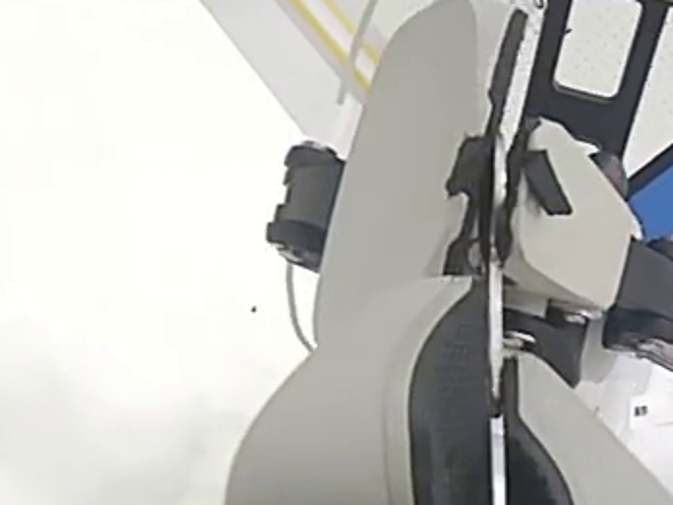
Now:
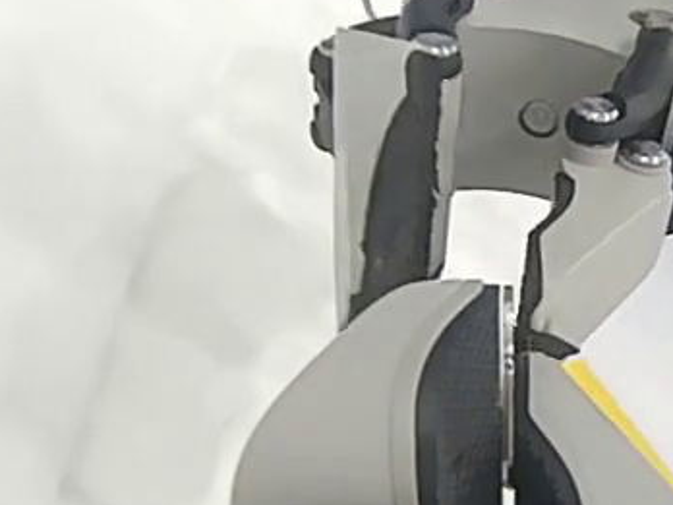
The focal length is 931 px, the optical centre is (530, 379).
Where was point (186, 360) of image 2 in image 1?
out of view
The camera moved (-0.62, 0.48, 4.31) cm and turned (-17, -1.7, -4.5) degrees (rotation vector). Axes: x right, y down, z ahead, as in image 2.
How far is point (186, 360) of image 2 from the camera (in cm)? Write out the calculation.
Match in image 1: out of view, so can't triangulate
Depth ≈ 32.0 cm
